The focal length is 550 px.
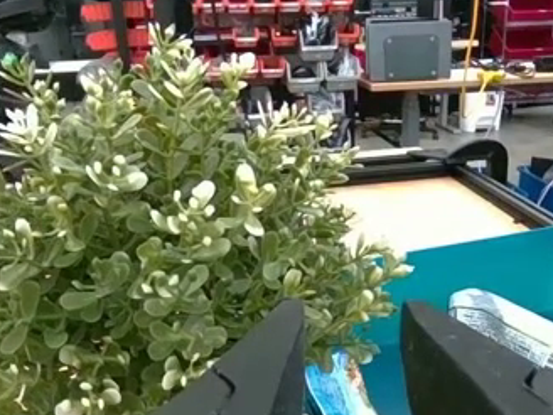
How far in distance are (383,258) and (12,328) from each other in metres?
0.129

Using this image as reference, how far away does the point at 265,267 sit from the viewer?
0.168 metres

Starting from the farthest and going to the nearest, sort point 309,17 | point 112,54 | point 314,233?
point 112,54
point 309,17
point 314,233

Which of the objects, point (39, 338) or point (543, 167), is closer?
point (39, 338)

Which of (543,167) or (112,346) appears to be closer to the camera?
(112,346)

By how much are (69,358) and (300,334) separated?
0.325ft

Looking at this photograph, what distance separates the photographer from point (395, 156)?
0.811 m

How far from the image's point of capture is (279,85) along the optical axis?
2.231 meters

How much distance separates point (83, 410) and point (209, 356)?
0.038 meters

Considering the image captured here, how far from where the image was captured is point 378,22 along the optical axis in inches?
78.44

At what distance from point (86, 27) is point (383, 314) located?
8.527 ft

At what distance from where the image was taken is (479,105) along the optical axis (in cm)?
277.8

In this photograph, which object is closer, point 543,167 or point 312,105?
point 312,105

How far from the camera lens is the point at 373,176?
0.760 m

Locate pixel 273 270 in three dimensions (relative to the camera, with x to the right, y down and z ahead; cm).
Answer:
(-0.1, 2.0, 16.9)

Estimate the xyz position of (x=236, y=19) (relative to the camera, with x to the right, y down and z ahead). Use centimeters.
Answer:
(-14.3, -69.3, 204.2)

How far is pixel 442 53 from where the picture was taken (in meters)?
2.061

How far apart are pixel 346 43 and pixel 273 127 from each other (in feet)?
6.744

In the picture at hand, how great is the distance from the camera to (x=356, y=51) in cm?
217.5

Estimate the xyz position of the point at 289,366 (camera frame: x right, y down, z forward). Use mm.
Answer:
(2, 23, 77)

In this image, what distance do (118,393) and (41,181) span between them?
66 mm

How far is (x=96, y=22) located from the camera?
7.965 feet

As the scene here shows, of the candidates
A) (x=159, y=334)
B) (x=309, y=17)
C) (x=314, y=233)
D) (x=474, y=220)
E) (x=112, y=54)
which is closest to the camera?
(x=159, y=334)
